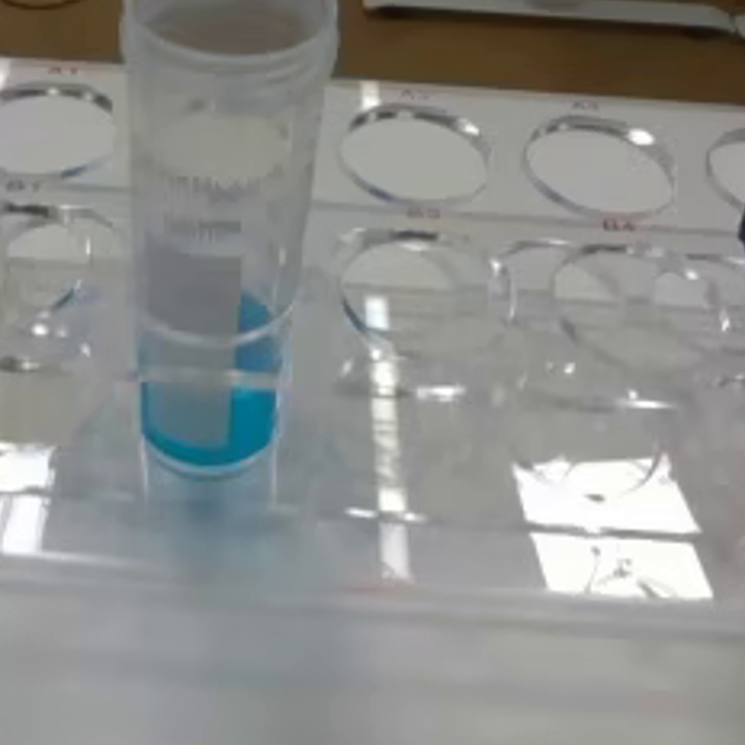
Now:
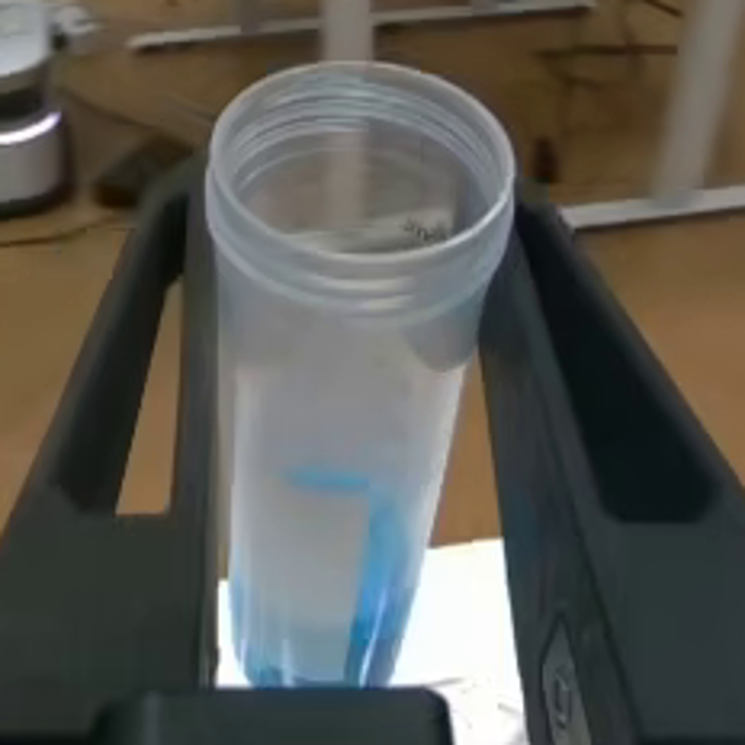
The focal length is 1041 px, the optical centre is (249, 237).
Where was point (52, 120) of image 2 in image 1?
out of view
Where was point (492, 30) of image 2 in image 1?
out of view
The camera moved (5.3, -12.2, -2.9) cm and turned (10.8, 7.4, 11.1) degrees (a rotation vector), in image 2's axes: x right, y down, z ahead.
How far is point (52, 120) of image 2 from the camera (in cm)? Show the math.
In image 1: out of view, so can't triangulate
Estimated depth ~ 188.4 cm
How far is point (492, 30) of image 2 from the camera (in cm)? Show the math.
In image 1: out of view, so can't triangulate
Estimated depth ~ 256.2 cm
